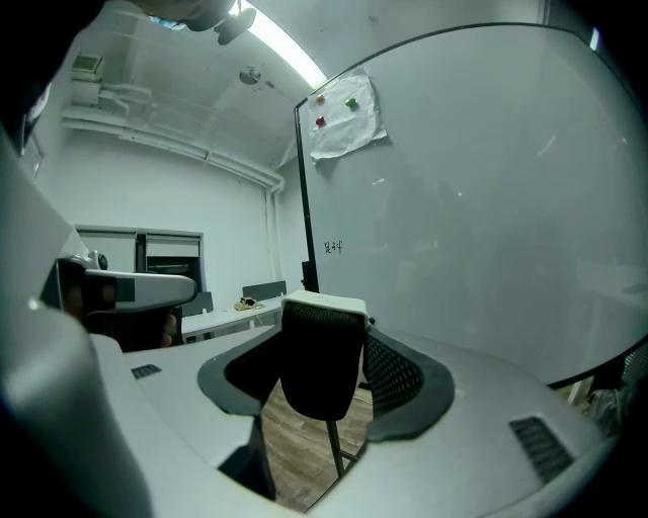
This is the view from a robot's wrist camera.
Query: Taking 0.8 metres as the threshold, is pixel (215,251) beyond it from the camera?
Result: yes
Query: From this vantage point, how far off is pixel (250,301)? A rough figure will do. Tell me briefly.
Result: 1.8 metres, roughly.
Query: Which of pixel (324,210) and pixel (380,229) is at the greater distance from the camera? Tell me briefly.
Result: Pixel (324,210) is further away.
